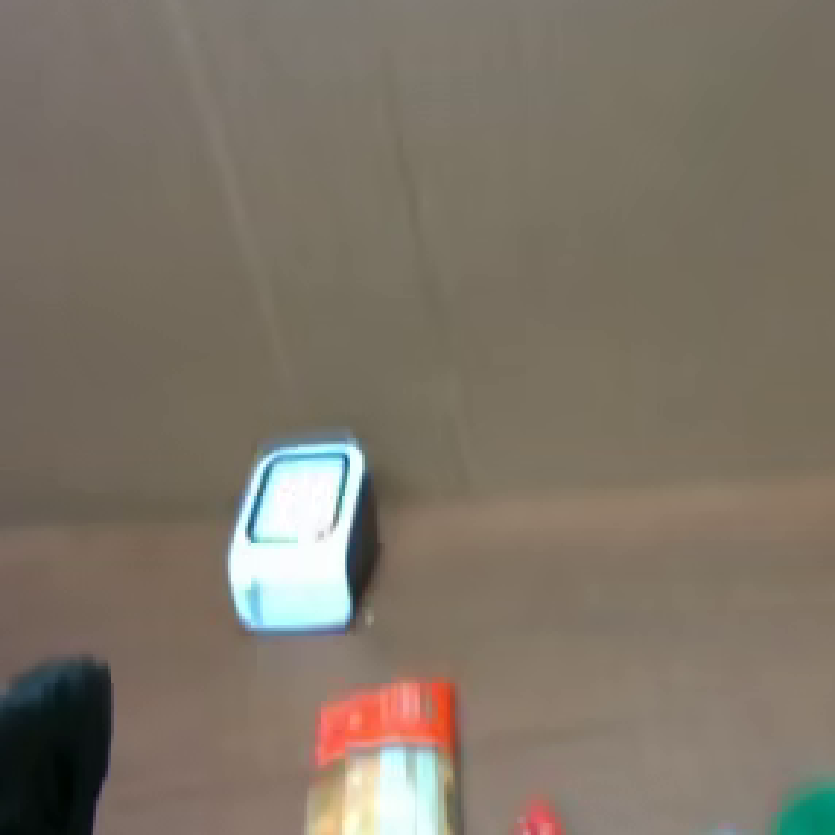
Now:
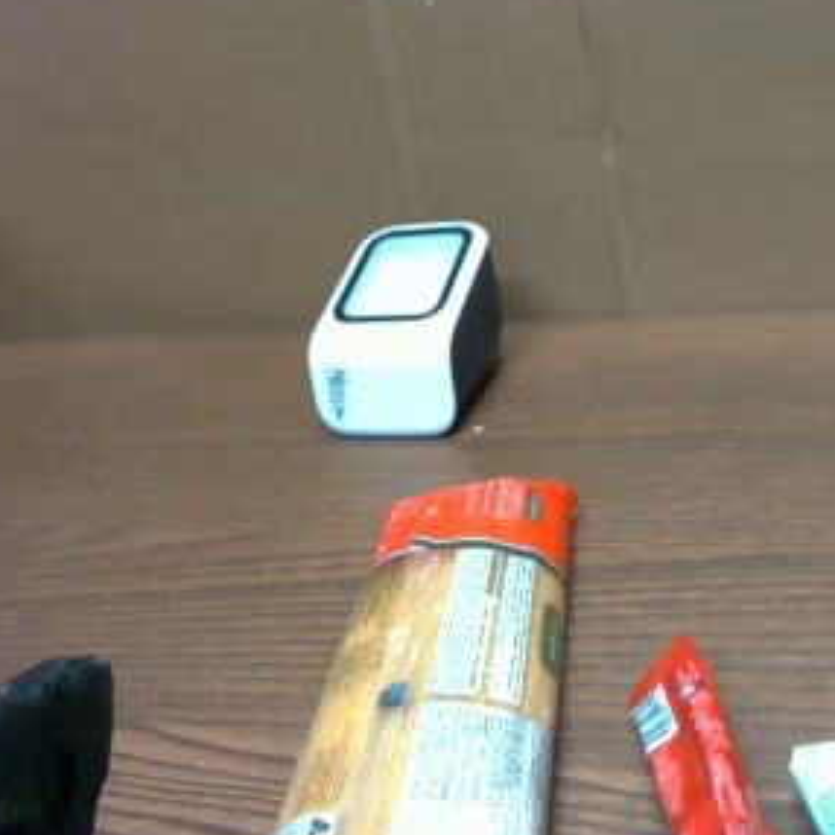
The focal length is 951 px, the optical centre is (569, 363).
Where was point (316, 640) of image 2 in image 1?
[277, 825]
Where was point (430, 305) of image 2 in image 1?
[325, 526]
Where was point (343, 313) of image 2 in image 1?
[253, 535]
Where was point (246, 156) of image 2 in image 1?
[143, 380]
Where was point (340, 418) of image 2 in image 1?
[257, 620]
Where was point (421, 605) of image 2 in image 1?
[362, 800]
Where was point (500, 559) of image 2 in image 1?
[411, 754]
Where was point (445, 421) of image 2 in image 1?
[345, 619]
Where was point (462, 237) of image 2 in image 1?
[343, 462]
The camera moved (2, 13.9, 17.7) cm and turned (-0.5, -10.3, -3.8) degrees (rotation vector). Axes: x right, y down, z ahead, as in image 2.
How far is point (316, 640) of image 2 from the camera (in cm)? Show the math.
Match in image 1: (277, 825)
Lens distortion: small
With the camera's turn undone = (277, 825) rotated by (0.5, 10.3, 3.8) degrees = (429, 783)
Parallax in y = 783 − 640 = 143 px
Pixels from centre = 783 − 363 = 420 px
Depth = (focal length × move down − pixels from centre × move ahead) ÷ parallax = (951 × 13.9 − 420 × 17.7) ÷ 143 = (13218.9 − 7434) ÷ 143 = 5784.9 ÷ 143 = 40.5 cm
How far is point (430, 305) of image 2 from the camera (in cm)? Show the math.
Match in image 1: (325, 526)
Lens distortion: small
With the camera's turn undone = (325, 526) rotated by (0.5, 10.3, 3.8) degrees = (492, 502)
Parallax in y = 502 − 305 = 197 px
Pixels from centre = 502 − 363 = 139 px
Depth = (focal length × move down − pixels from centre × move ahead) ÷ parallax = (951 × 13.9 − 139 × 17.7) ÷ 197 = (13218.9 − 2460.3) ÷ 197 = 10758.6 ÷ 197 = 54.6 cm
